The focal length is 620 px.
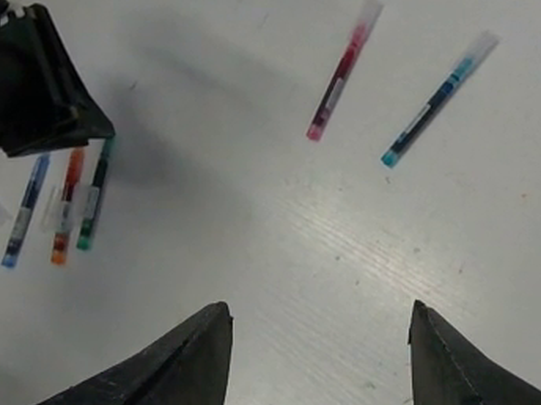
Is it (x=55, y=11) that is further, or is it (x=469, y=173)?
(x=55, y=11)

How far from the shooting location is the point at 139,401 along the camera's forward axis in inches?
3.57

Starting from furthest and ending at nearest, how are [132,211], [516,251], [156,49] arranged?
[156,49] → [132,211] → [516,251]

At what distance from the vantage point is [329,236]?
19.69 inches

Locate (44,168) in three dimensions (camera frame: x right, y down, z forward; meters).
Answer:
(-0.217, -0.032, 0.629)

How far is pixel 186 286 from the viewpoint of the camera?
1.742 feet

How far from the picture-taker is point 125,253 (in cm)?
56.4

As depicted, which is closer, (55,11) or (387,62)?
(387,62)

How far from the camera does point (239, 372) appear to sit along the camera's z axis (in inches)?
19.21

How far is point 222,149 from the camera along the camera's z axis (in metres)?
0.56

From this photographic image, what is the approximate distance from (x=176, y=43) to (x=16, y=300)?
0.29m

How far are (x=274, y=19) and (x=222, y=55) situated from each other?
0.06m

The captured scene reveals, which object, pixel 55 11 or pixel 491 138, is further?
pixel 55 11

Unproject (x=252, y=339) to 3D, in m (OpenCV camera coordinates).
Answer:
(-0.014, 0.110, 0.494)

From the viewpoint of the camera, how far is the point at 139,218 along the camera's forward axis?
57.1 cm

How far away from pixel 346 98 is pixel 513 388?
46.4cm

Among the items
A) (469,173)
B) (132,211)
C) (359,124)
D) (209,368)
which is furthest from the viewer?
(132,211)

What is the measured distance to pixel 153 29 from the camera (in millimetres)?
643

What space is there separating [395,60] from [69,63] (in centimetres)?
26.8

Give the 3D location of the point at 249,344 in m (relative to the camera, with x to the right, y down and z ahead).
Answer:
(-0.016, 0.114, 0.493)

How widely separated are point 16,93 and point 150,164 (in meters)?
0.14

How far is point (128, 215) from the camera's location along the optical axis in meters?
0.58

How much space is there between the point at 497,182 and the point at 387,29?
0.577ft
